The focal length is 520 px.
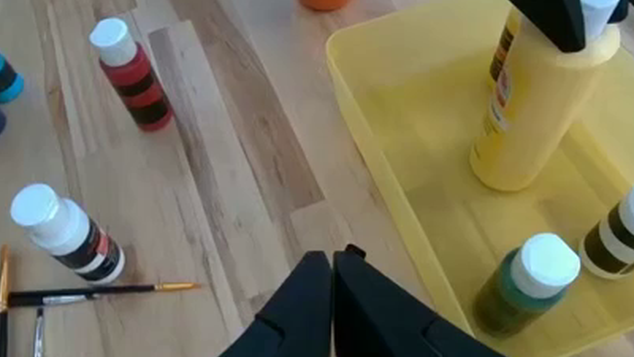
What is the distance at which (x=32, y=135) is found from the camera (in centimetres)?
43.2

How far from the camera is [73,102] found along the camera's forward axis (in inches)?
17.61

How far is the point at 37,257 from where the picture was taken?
14.75 inches

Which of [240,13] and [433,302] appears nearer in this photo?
[433,302]

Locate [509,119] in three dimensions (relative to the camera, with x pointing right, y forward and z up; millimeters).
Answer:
(116, 318, 35)

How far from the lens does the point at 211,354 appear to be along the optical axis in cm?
33.5

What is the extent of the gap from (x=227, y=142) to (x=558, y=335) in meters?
0.274

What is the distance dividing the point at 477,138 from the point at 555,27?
130 millimetres

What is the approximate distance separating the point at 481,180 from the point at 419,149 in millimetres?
51

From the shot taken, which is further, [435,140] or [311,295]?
[435,140]

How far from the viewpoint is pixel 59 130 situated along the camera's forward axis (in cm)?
43.3

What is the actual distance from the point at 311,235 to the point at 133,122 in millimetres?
186

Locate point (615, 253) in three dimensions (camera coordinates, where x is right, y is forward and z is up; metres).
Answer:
(0.178, 0.315, -0.045)

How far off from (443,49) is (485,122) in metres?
0.106

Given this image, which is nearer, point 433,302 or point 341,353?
point 341,353

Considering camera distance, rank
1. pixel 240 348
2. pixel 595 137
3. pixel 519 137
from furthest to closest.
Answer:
pixel 595 137 → pixel 519 137 → pixel 240 348

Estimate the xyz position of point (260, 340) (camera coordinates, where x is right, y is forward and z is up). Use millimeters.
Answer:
(-7, 66, -21)

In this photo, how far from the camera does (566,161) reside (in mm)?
391

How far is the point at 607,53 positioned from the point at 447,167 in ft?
0.491

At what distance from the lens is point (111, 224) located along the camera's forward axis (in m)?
0.385

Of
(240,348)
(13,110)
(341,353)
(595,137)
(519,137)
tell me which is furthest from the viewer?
(13,110)

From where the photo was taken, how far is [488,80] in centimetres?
43.0

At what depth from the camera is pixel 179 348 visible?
0.338 meters
